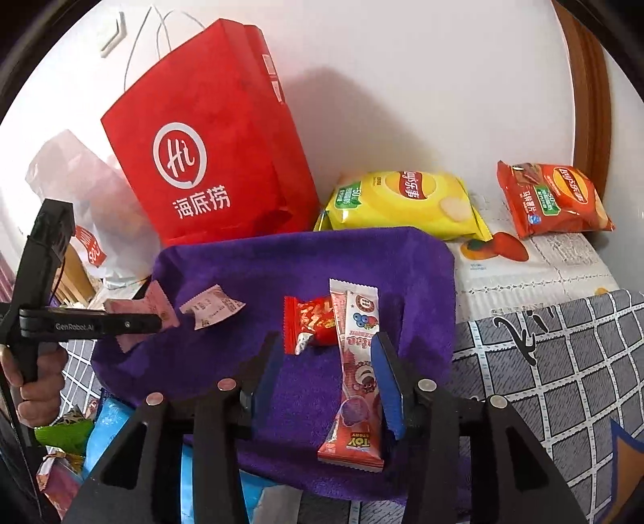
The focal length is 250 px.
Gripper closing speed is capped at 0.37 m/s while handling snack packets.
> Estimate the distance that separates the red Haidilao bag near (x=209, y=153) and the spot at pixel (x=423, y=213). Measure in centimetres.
22.9 cm
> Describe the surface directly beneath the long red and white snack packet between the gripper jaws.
It is lying on a soft purple cloth.
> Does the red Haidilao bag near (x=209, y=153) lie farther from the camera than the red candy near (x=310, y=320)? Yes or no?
Yes
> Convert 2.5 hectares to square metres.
2.5 hectares is 25,000 square metres.
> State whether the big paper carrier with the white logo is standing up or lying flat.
Standing up, leaning slightly
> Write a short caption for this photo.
Gripper reaching toward assorted packaged snacks
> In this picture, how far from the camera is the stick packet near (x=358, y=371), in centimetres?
13.5 cm
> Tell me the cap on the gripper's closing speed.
The gripper's closing speed is capped at 0.37 m/s.
